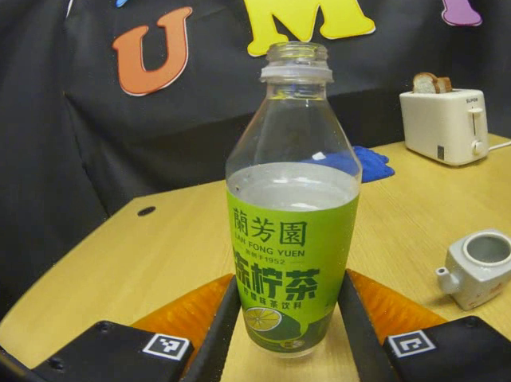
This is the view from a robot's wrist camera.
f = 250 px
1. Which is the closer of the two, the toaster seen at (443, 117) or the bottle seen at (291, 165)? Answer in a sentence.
Depth-wise, of the toaster seen at (443, 117) and the bottle seen at (291, 165), the nearer is the bottle.
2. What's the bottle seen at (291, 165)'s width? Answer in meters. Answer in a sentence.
In reality, the bottle seen at (291, 165) is 0.052 m wide.
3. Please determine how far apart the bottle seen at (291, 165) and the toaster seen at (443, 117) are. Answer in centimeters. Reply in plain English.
Straight-line distance, the bottle seen at (291, 165) to the toaster seen at (443, 117): 44.3 cm.
